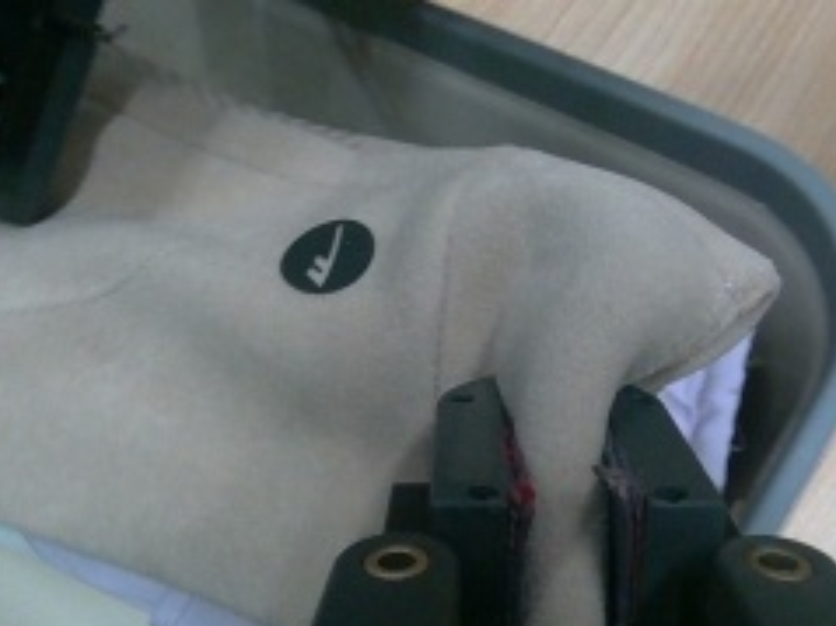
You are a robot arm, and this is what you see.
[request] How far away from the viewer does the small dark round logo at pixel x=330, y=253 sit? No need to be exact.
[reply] 13 centimetres.
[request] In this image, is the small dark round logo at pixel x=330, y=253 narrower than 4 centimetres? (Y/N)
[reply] Y.
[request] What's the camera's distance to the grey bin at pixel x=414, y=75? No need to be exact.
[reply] 17 centimetres.
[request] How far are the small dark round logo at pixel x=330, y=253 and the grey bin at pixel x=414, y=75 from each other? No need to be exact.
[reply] 7 centimetres.
